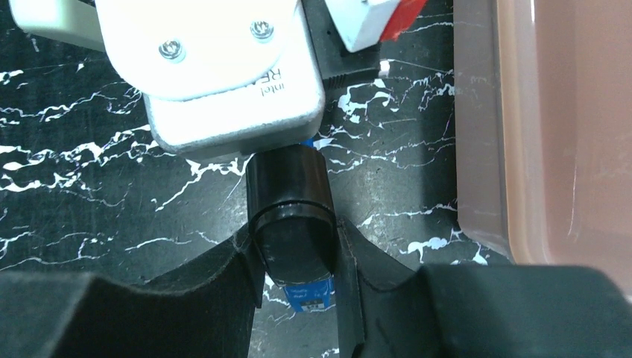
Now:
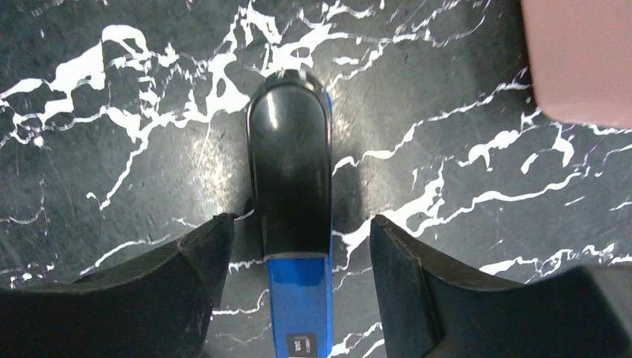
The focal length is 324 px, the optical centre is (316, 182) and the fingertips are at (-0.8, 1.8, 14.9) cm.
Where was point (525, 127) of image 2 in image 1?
[453, 239]
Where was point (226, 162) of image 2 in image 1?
[242, 204]
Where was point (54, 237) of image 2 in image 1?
[121, 220]
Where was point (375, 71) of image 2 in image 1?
[354, 173]
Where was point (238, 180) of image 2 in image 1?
[246, 217]
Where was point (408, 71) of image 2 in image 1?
[377, 179]
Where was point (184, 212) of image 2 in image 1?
[205, 229]
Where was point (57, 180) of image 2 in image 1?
[139, 185]
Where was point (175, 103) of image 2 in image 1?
[225, 160]
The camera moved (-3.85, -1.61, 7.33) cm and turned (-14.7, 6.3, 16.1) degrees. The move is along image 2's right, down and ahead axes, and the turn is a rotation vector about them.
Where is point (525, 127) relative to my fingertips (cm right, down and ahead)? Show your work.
Same point in image 1: (453, 239)
Lens distortion: small
With the camera's turn undone = (453, 239) rotated by (14.7, -6.3, -16.1) degrees = (412, 122)
Parallax in x = 412 - 525 = -113 px
Pixels from centre = 412 - 316 = 96 px
Depth = (focal length * move right - pixels from centre * move ahead) / parallax = (324 * (-3.85) - 96 * 7.33) / (-113) = (-1247.4 - 703.68) / (-113) = -1951.08 / (-113) = 17.3 cm
Right of the camera = (x - centre x) * depth / focal length = (525 - 316) * 17.3 / 324 = 11.2 cm
Down from the camera = (y - centre y) * depth / focal length = (127 - 182) * 17.3 / 324 = -2.9 cm
Offset = (right, down, depth) - fingertips = (11.2, -2.9, 17.3) - (-0.8, 1.8, 14.9) = (12.0, -4.7, 2.4) cm
Between the fingers? no
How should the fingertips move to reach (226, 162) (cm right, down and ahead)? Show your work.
Same point in image 1: (242, 204)
Lens distortion: small
With the camera's turn undone = (242, 204) rotated by (14.7, -6.3, -16.1) degrees = (201, 146)
Parallax in x = 201 - 226 = -25 px
Pixels from centre = 201 - 316 = -115 px
Depth = (focal length * move right - pixels from centre * move ahead) / parallax = (324 * (-3.85) - (-115) * 7.33) / (-25) = (-1247.4 - (-842.95)) / (-25) = -404.45 / (-25) = 16.2 cm
Right of the camera = (x - centre x) * depth / focal length = (226 - 316) * 16.2 / 324 = -4.5 cm
Down from the camera = (y - centre y) * depth / focal length = (162 - 182) * 16.2 / 324 = -1.0 cm
Offset = (right, down, depth) - fingertips = (-4.5, -1.0, 16.2) - (-0.8, 1.8, 14.9) = (-3.7, -2.8, 1.3) cm
Between the fingers? no
